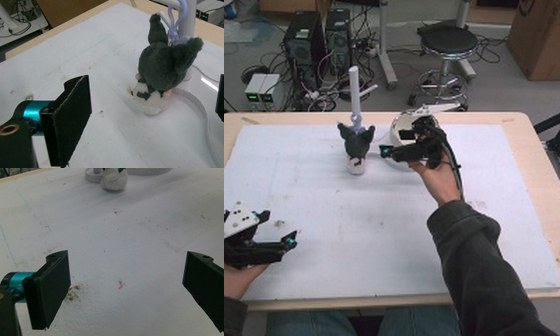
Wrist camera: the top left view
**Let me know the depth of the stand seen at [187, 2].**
17.4 centimeters

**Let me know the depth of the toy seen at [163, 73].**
19.8 centimeters

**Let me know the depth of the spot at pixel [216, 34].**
34.8 centimeters

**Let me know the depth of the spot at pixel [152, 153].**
22.0 centimeters

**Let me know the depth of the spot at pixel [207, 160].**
19.5 centimeters

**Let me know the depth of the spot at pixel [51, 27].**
191.7 centimeters

